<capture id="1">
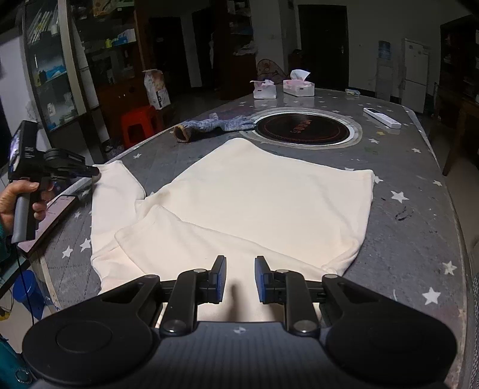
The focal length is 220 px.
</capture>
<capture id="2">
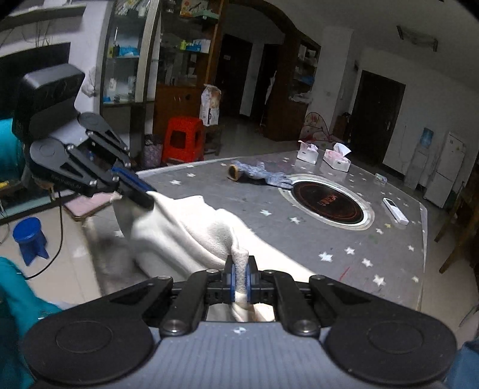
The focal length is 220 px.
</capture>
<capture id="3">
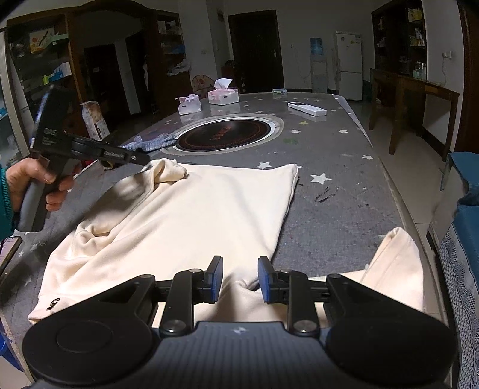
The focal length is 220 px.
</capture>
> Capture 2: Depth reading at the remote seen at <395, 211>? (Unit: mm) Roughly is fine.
638 millimeters
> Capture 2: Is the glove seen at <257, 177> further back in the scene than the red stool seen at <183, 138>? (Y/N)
N
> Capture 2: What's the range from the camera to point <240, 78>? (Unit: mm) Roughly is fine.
4537 millimeters
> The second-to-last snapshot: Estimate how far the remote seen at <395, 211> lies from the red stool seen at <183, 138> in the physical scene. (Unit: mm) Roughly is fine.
1953 millimeters
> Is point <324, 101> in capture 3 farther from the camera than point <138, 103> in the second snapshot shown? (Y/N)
N
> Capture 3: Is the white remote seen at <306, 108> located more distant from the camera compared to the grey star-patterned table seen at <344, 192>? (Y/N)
Y
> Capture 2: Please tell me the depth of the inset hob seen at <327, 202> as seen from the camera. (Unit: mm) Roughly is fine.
620 millimeters
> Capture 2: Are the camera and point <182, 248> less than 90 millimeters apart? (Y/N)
N
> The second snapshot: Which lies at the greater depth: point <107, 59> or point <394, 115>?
point <394, 115>
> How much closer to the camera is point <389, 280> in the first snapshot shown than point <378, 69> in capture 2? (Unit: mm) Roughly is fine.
3227 millimeters
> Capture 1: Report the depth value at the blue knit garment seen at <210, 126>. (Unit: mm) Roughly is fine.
471 millimeters
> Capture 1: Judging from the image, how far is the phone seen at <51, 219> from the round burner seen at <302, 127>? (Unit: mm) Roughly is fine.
583 millimeters
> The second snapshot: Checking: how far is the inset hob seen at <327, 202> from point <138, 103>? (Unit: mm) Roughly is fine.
1696 millimeters
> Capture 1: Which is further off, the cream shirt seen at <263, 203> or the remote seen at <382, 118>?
the remote
